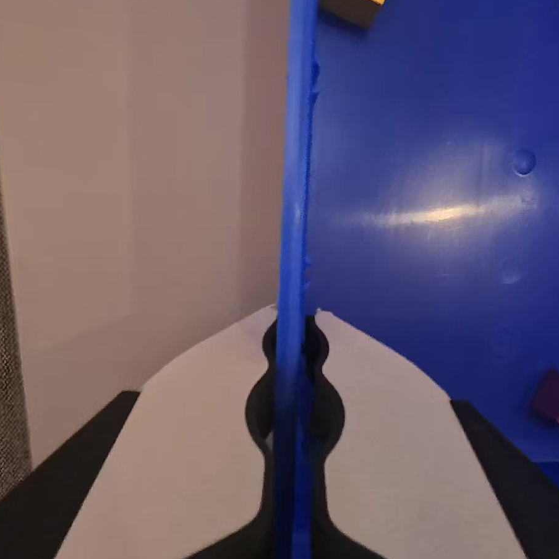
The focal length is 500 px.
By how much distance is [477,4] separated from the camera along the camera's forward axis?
7.98 inches

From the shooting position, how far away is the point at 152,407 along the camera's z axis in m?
0.090

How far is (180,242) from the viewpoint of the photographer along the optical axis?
0.665ft

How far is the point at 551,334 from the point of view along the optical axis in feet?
0.686

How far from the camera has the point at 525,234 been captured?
0.679ft

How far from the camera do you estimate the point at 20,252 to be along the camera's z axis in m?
0.199

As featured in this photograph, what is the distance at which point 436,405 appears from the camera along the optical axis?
0.295 ft

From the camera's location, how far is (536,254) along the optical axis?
0.207 metres

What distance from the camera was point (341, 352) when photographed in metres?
0.106

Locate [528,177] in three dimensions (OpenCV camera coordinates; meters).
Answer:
(0.101, -0.039, 0.206)
